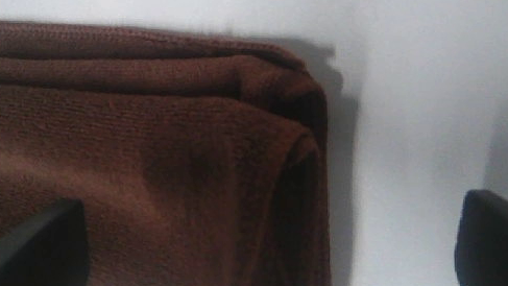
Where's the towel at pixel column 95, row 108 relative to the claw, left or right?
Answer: My answer: left.
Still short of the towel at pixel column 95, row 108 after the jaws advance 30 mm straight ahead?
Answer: Yes
